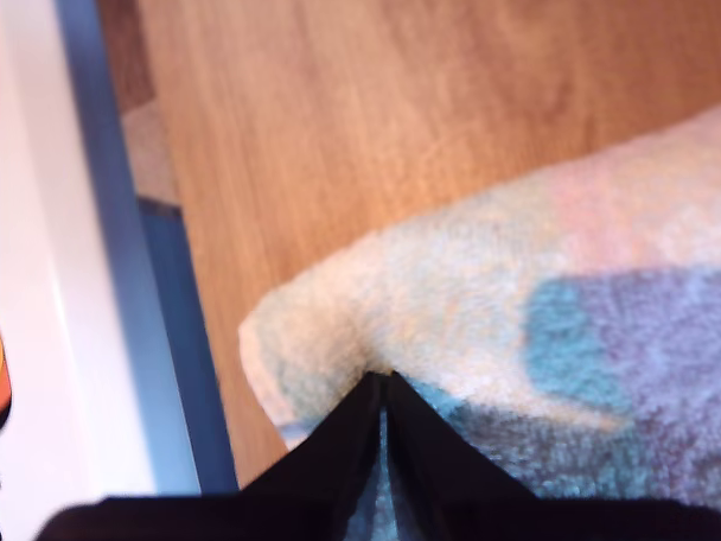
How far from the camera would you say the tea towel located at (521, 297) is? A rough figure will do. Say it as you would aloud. five inches
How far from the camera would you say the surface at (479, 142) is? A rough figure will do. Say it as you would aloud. five inches
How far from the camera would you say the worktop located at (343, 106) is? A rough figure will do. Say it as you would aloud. six inches
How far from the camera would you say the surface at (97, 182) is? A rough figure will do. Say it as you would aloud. seven inches
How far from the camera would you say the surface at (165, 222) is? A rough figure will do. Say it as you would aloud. seven inches
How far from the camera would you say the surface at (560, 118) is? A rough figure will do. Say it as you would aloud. five inches
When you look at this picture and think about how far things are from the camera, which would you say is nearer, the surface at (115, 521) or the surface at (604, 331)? the surface at (115, 521)
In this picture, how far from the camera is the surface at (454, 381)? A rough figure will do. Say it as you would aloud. five inches
